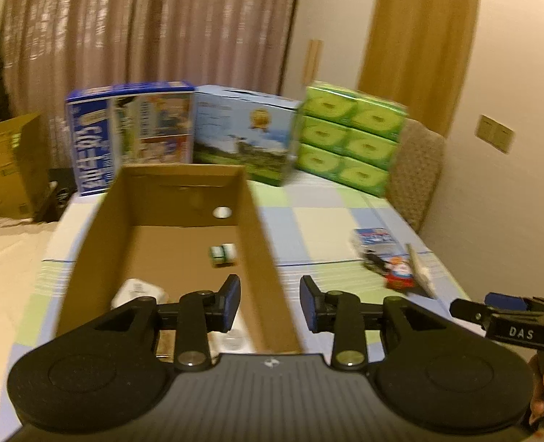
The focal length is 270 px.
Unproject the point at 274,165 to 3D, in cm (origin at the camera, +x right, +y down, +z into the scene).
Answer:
(0.7, -13.3, 64.1)

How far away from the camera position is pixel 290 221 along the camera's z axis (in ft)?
1.86

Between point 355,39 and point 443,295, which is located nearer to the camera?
point 443,295

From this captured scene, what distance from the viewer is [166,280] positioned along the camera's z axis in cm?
38.5

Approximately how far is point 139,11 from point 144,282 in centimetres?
138.9

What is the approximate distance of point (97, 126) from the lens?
436 mm

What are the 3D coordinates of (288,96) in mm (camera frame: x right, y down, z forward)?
(88, -670, 1354)

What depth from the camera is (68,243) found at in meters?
0.39

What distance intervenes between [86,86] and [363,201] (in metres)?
1.56

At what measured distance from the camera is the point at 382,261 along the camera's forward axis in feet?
1.56

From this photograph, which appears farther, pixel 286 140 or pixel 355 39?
pixel 355 39

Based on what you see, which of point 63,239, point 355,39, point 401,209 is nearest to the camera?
point 63,239

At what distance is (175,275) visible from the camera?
39.6 cm

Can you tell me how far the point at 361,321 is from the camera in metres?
0.08

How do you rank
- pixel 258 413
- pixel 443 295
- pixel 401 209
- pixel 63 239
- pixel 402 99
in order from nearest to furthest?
pixel 258 413
pixel 63 239
pixel 443 295
pixel 402 99
pixel 401 209

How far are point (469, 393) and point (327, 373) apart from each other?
36mm

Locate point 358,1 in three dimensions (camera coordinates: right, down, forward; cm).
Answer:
(29.1, -73.3, 65.0)

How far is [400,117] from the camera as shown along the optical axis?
0.58m

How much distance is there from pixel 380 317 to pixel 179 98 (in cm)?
55.1

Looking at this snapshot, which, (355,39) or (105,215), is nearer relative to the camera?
(105,215)

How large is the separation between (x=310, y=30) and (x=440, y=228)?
3.523ft

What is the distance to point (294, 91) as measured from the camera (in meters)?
1.26

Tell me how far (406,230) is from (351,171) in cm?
22.0
